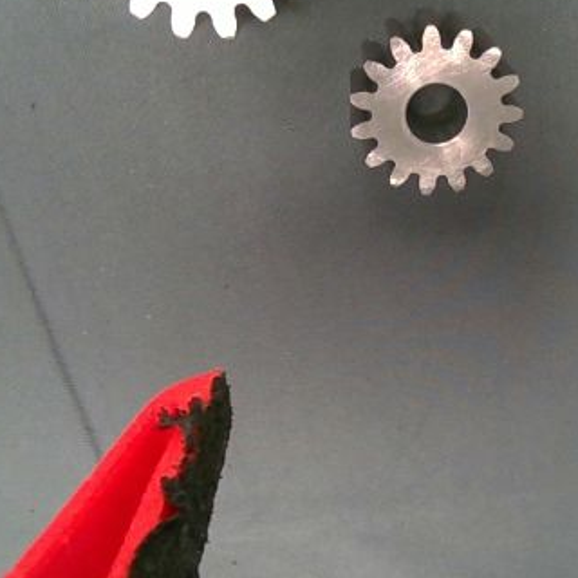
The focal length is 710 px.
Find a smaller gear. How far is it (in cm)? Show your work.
Location: (439, 111)
Edges: (426, 28), (444, 175)
Size in the image = sqrt((444 - 426)^2 + (175 - 28)^2) = 148 px
Actual size: about 3.7 cm
Distance = focal length * actual size / size in the image = 710 * 3.7 / 148 = 17.8 cm
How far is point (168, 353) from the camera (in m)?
0.23
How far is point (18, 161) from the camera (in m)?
0.20
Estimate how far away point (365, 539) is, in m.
0.28
